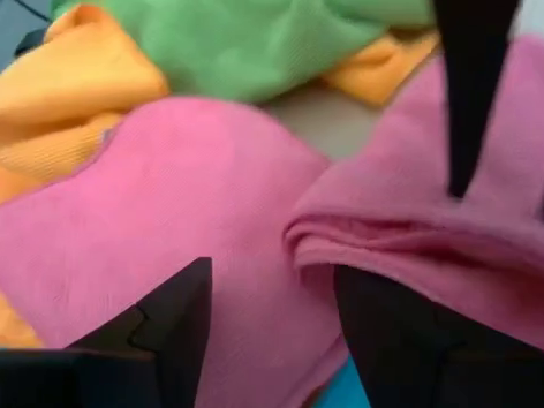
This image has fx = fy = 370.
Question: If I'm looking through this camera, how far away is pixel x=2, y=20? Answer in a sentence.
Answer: The z-distance from the camera to pixel x=2, y=20 is 214.4 cm.

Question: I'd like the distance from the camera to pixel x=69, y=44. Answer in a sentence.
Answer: Along the camera's viewing axis, pixel x=69, y=44 is 22.1 cm out.

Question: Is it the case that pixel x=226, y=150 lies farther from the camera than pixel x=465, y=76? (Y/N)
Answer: Y.

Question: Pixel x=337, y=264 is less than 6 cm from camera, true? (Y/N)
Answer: N.

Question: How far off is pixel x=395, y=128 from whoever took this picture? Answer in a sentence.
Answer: The camera's distance to pixel x=395, y=128 comes out to 14.7 cm.

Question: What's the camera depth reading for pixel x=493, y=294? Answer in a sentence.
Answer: From where the picture was taken, pixel x=493, y=294 is about 10.3 cm away.

